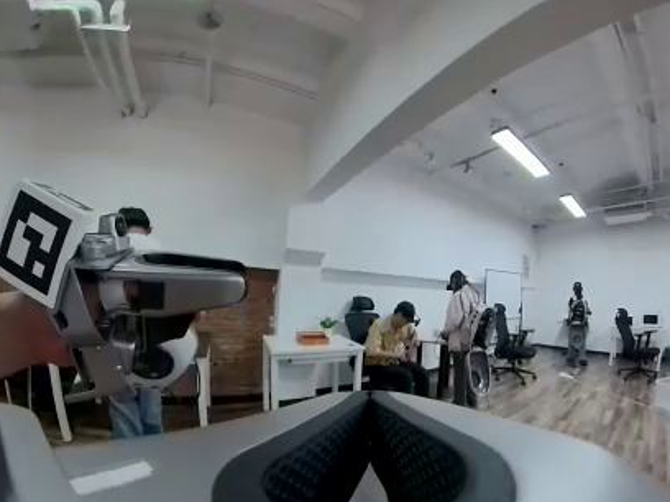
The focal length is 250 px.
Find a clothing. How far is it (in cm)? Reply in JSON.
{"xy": [383, 350], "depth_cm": 253.2}
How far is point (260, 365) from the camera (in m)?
2.49
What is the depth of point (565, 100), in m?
2.15
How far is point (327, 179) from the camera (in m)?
2.05
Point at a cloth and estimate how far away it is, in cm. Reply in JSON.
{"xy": [460, 317], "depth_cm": 242.4}
